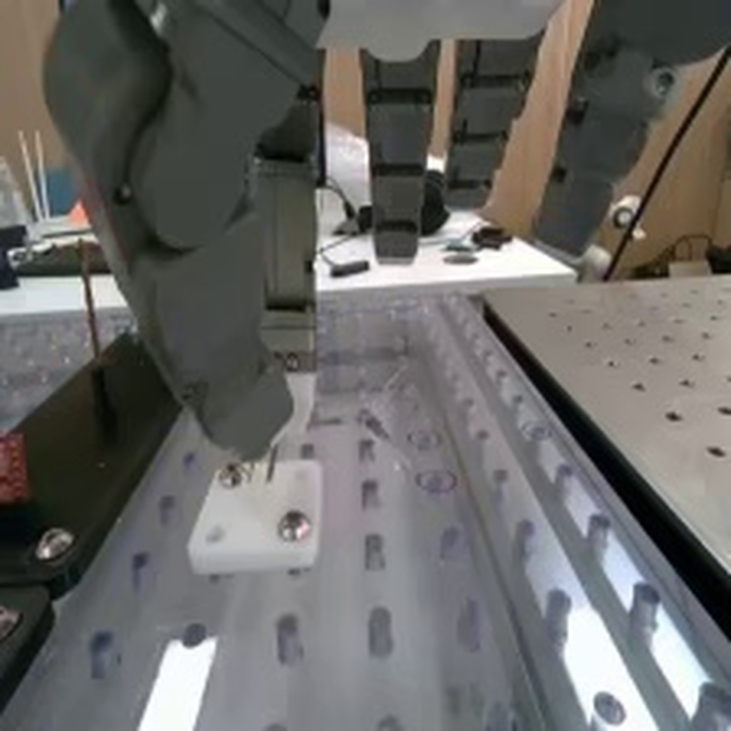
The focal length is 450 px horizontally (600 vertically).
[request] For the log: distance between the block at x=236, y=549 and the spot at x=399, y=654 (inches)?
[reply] 2.1 inches.
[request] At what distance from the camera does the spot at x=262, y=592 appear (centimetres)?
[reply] 12.9 centimetres.
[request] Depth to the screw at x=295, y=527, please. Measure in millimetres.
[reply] 139 millimetres.
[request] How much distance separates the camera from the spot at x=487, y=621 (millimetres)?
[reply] 119 millimetres.
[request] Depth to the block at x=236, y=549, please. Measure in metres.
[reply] 0.133 metres.
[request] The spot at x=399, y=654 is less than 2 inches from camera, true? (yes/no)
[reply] No.
